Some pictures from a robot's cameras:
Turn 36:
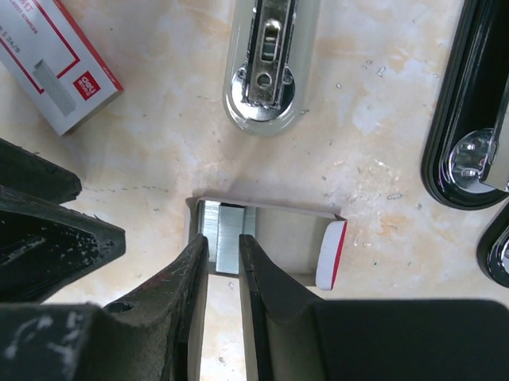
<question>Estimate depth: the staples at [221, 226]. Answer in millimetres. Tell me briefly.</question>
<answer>Roughly 176mm.</answer>
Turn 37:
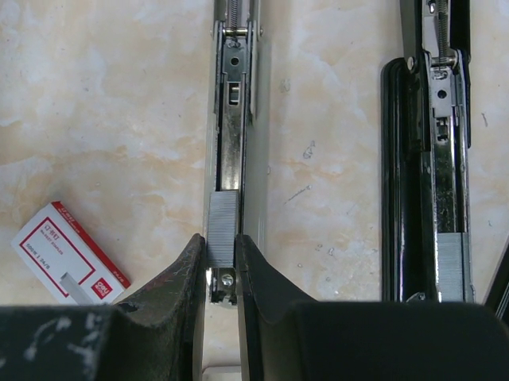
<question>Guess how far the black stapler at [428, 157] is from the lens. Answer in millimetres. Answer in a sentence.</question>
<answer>The black stapler at [428, 157] sits about 163mm away.</answer>
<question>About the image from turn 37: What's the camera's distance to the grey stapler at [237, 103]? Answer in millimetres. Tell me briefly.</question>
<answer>Depth: 166mm.</answer>
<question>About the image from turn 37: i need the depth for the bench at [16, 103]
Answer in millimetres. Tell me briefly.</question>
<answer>About 204mm from the camera.</answer>
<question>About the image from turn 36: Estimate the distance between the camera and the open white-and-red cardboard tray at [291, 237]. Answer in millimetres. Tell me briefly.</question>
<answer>179mm, roughly.</answer>
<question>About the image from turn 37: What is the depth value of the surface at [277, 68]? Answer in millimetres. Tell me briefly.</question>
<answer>About 191mm from the camera.</answer>
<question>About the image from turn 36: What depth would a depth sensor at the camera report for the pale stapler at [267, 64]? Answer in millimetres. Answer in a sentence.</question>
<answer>It's about 127mm away.</answer>
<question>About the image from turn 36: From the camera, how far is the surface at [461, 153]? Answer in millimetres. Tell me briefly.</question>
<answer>About 153mm from the camera.</answer>
